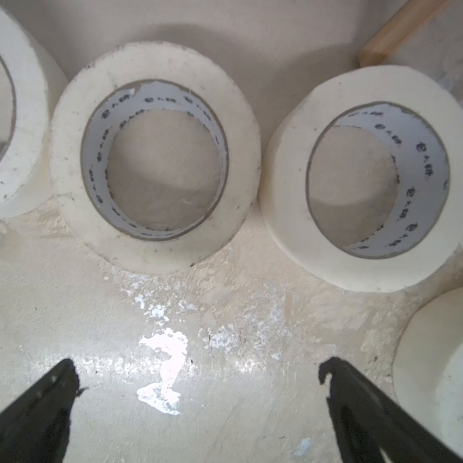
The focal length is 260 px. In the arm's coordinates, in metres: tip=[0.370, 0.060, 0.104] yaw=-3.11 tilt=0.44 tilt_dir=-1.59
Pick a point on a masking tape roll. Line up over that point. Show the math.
Masking tape roll: pixel (157, 61)
Where the gripper would land: (201, 302)
Offset right in the image ≈ -0.025 m
Offset up in the image ≈ 0.133 m
Image right, in the arm's axes = (cos(yaw), sin(yaw)) = (cos(-3.11), sin(-3.11)) = (-1.000, -0.032)
Image up, in the arm's axes = (-sin(yaw), cos(yaw)) = (0.032, -1.000)
Move = offset right × image right + offset up × image up = -0.025 × (-1.000, -0.032) + 0.133 × (0.032, -1.000) = (0.029, -0.132) m
Target = tip + move = (0.370, 0.060) + (0.029, -0.132) = (0.399, -0.072) m
Length of the move = √(0.029² + (-0.132)²) = 0.135 m
Lined up before the move (within 0.02 m)? 0.135 ≥ 0.02, so no
